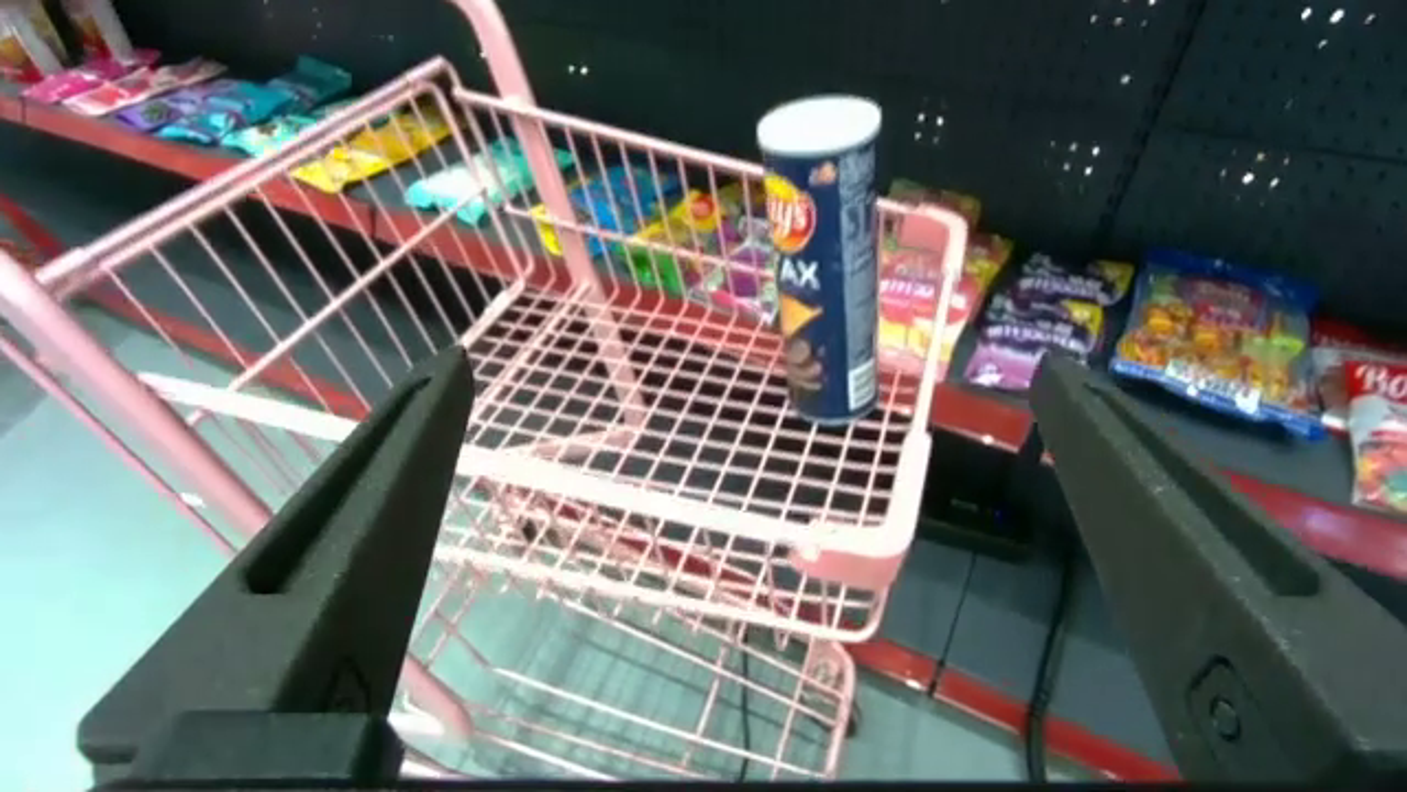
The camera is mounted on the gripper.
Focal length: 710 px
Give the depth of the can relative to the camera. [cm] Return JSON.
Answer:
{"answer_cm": 38.7}
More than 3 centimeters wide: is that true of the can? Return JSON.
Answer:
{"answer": true}
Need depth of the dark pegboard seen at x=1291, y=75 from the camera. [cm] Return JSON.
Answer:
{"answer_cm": 64.9}
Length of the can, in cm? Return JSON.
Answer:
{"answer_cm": 21.2}
